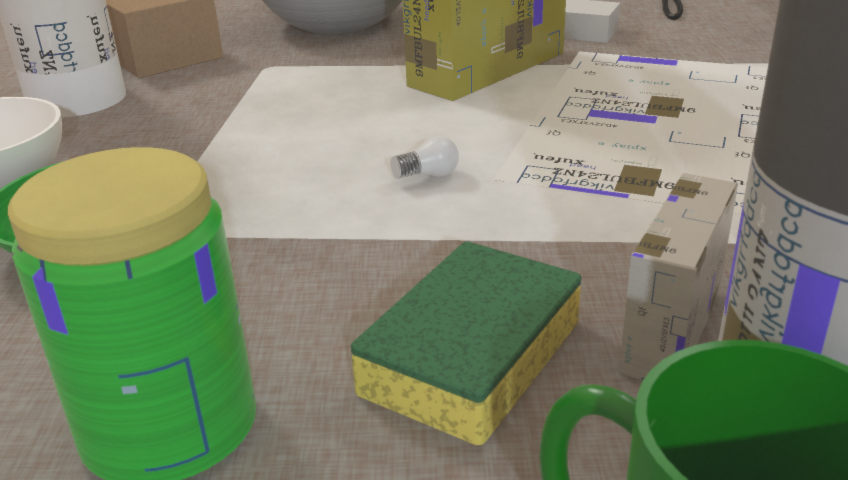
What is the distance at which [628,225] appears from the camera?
1.823ft

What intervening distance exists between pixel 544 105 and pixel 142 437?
0.484 m

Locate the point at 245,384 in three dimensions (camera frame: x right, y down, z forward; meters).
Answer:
(-0.081, 0.066, 0.387)

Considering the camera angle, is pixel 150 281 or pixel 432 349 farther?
pixel 432 349

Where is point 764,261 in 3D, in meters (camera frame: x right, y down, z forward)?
(0.113, 0.007, 0.283)

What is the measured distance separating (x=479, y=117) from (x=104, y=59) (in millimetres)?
337

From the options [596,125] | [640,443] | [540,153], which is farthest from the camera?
[596,125]

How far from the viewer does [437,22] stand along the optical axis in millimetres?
726

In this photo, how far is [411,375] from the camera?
390 mm

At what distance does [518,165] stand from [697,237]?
0.248 m

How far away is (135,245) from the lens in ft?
1.033

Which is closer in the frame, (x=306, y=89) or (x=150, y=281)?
(x=150, y=281)

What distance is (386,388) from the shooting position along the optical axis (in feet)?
1.326

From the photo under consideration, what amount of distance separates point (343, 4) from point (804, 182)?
0.682 metres

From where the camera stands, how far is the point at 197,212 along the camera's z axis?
13.15 inches

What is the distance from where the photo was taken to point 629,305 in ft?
1.333

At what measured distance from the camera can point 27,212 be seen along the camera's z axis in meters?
0.322

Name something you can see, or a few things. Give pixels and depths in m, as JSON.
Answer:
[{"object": "bulb", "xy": [427, 159], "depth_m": 0.606}, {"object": "jar", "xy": [136, 311], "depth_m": 0.324}]
